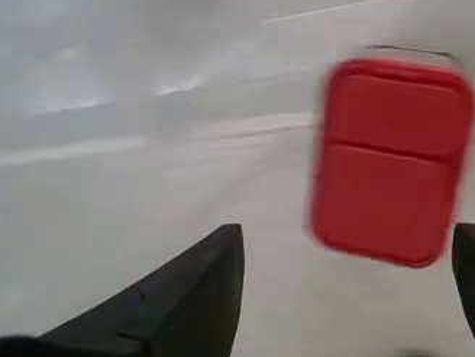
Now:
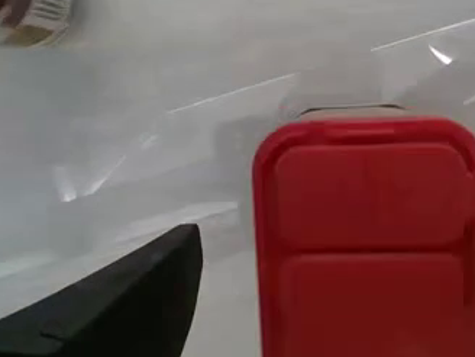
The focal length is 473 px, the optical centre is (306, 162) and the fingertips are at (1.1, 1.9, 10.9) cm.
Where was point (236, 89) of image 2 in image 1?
[321, 11]
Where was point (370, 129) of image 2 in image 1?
[403, 71]
